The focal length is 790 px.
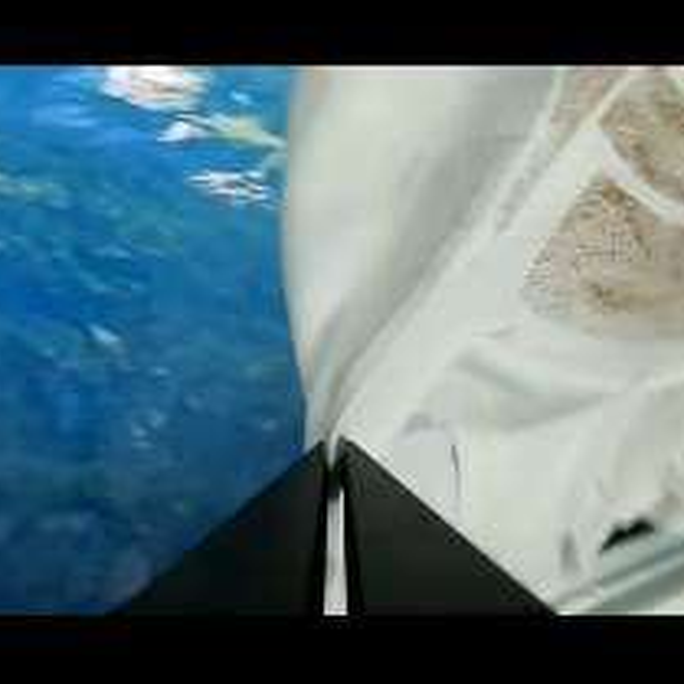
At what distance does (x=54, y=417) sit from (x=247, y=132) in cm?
13.8

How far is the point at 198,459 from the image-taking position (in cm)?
33.7

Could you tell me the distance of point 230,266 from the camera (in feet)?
1.064

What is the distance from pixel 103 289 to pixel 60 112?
0.224ft

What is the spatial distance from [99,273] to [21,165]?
0.161 ft

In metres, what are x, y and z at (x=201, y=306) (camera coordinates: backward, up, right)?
(-0.324, 0.015, -0.058)

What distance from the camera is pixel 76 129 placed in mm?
296

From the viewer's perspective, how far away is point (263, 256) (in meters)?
0.328

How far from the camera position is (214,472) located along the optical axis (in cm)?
34.0

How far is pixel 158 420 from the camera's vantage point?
32.8 centimetres

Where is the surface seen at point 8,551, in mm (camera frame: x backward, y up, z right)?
(-315, -85, -136)

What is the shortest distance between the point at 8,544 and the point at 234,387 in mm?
112

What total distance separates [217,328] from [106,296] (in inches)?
1.85

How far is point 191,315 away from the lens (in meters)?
0.324

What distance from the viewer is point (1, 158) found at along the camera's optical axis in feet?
0.950

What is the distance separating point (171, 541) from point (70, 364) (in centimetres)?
8.9

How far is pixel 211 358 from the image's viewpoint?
0.330m

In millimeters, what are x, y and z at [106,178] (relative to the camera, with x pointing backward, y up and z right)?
(-302, 63, -91)
